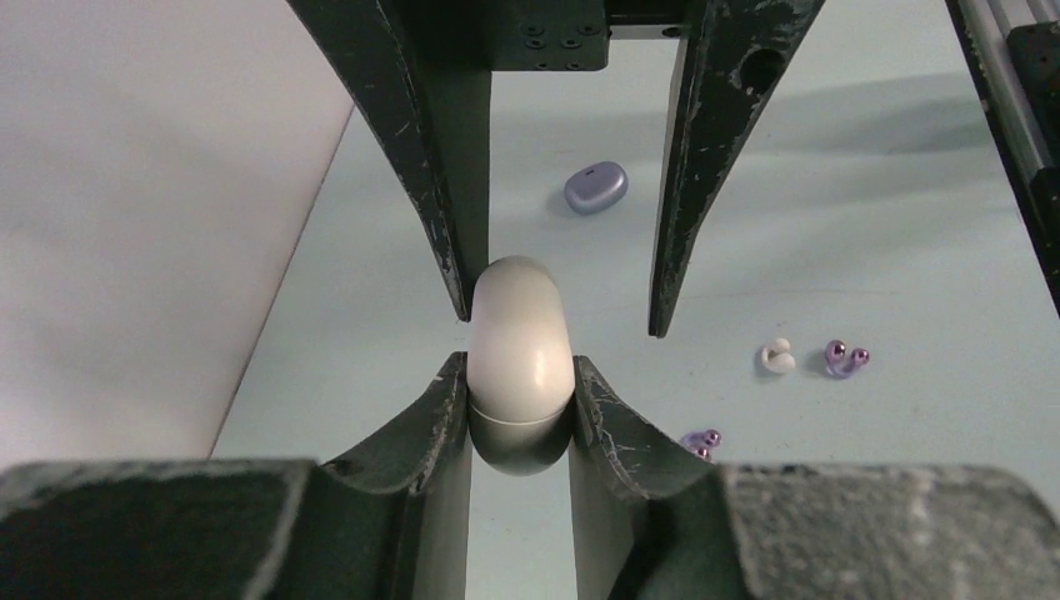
The length of the white charging case is about 54mm.
To grasp the white charging case, the gripper must open about 23mm.
